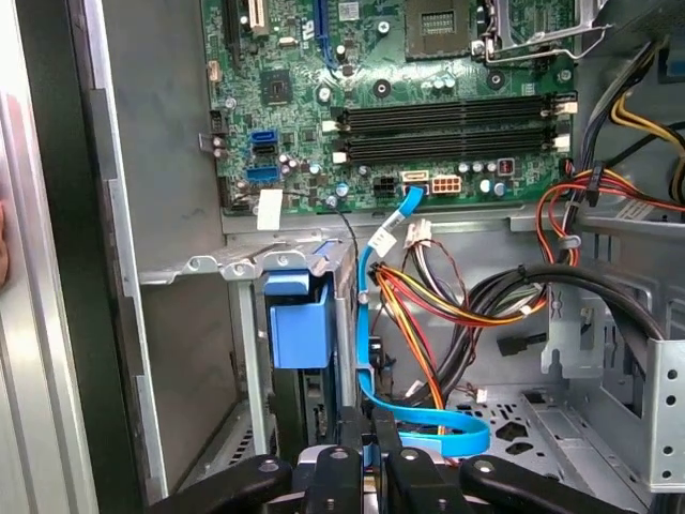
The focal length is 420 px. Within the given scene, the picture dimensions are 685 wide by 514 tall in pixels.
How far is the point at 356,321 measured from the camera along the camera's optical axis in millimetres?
248

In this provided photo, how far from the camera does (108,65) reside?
149mm

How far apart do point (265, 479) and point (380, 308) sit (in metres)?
0.216

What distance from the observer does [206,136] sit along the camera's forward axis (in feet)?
0.945

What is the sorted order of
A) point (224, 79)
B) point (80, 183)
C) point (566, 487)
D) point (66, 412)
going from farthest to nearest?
point (66, 412) → point (224, 79) → point (80, 183) → point (566, 487)

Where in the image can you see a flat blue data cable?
(363, 323)

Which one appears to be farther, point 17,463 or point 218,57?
point 17,463

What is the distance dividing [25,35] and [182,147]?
0.382 feet

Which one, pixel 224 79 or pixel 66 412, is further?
pixel 66 412

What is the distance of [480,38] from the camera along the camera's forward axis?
0.273 meters

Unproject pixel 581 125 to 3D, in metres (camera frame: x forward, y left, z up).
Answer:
(0.281, -0.160, 0.092)

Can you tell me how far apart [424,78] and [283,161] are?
109 mm

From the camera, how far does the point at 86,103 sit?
5.82 inches

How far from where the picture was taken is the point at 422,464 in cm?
10.6

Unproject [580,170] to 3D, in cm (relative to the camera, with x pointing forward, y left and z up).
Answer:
(27.8, -15.8, 6.1)

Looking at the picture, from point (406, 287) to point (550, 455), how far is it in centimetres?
13.3

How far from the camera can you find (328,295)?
0.578ft

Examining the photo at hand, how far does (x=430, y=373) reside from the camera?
249 mm
